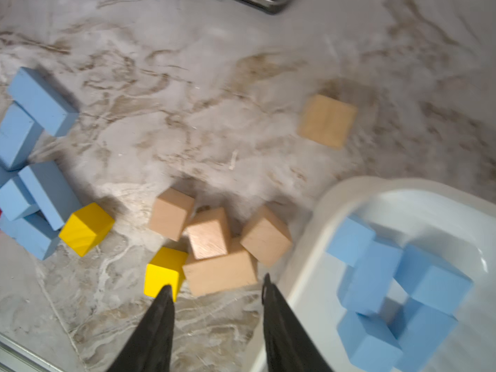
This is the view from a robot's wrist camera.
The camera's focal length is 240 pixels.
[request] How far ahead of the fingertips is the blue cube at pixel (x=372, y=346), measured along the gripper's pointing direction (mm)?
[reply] 43 mm
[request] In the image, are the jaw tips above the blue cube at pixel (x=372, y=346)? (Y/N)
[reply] Y
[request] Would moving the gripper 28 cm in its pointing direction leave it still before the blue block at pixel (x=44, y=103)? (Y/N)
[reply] N
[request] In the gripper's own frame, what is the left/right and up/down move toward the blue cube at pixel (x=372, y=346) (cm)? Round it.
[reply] 12 cm to the right, 11 cm down
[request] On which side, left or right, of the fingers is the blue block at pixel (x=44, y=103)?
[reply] left
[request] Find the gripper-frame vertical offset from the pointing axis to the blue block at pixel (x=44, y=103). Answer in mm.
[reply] 38 mm up
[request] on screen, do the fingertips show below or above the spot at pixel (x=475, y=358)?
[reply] above
